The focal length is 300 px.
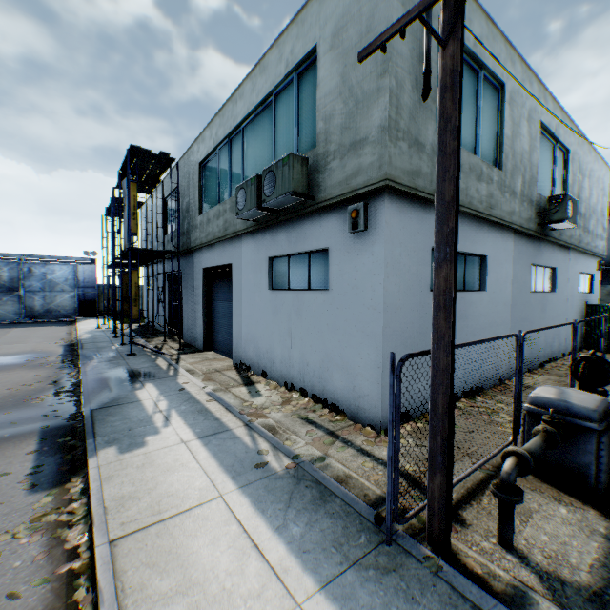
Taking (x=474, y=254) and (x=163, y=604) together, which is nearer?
(x=163, y=604)

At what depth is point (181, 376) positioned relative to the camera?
10.3 m

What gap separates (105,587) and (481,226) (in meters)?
10.1

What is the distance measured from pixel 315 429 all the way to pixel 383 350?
221 centimetres

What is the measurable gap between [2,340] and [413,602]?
80.1 ft

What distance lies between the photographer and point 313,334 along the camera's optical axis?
25.7 ft

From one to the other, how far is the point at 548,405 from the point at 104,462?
723cm

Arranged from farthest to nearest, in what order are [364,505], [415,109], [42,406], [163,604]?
[42,406]
[415,109]
[364,505]
[163,604]

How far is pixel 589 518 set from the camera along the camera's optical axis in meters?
3.93

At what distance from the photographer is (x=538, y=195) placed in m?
10.6

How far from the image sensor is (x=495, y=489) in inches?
137

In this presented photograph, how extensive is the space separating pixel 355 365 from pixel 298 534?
139 inches

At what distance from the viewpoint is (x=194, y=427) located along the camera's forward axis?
254 inches

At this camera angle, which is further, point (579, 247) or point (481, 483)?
point (579, 247)

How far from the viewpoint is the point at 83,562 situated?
3.43m

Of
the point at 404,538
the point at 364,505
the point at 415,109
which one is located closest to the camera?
the point at 404,538

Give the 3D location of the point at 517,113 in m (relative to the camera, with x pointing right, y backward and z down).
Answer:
(6.39, -9.20, -5.76)

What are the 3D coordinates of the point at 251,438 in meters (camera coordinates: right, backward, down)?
(-1.06, -5.98, 2.63)

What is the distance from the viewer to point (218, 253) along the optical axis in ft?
42.1

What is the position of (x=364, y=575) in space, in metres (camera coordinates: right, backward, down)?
(0.61, -3.13, 2.77)

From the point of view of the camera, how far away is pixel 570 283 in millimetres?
14016

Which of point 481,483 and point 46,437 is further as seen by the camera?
point 46,437

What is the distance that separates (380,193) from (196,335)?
1225 centimetres
